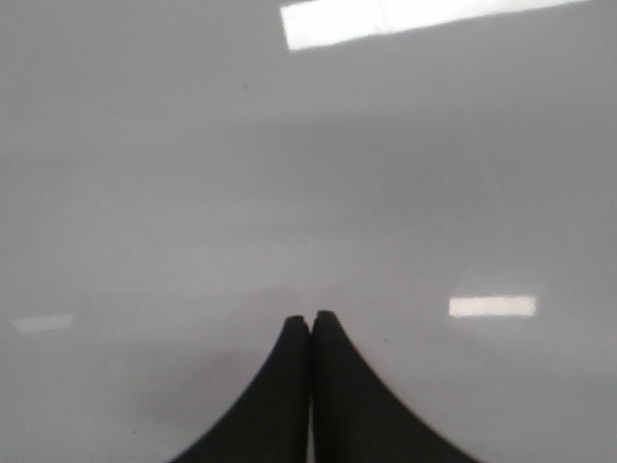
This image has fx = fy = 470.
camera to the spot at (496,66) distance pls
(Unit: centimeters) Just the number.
15.1

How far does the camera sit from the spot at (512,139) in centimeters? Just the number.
14.8

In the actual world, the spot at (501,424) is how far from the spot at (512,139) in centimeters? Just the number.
8.8

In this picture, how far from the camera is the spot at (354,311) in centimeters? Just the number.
15.7

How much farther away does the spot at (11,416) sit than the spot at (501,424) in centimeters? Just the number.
3.7

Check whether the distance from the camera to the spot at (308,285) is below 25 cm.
Yes.

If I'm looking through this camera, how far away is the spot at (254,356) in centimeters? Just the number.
16.4

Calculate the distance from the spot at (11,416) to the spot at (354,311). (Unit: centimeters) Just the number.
14.0

